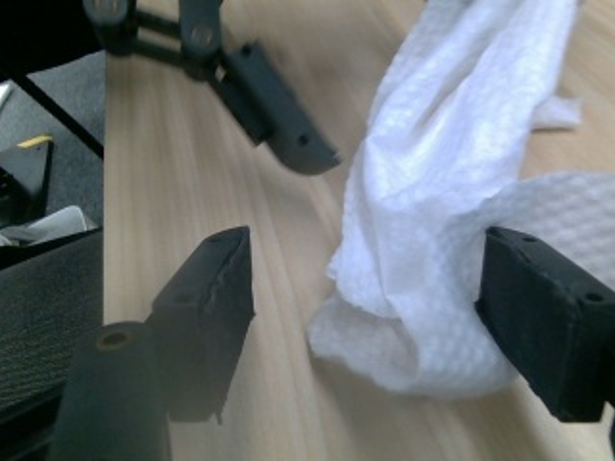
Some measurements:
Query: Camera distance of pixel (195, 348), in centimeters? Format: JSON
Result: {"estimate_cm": 6.8}
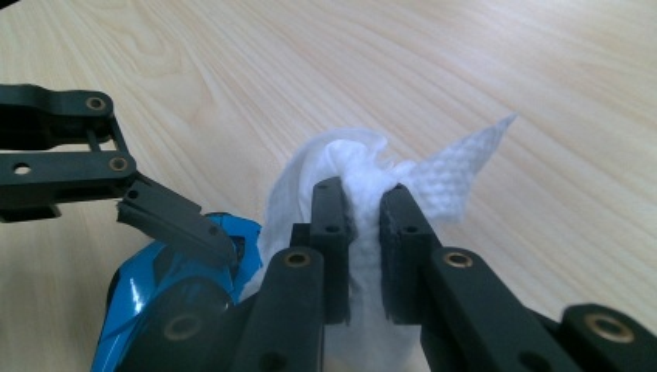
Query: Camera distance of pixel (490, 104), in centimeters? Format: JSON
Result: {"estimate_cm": 17.5}
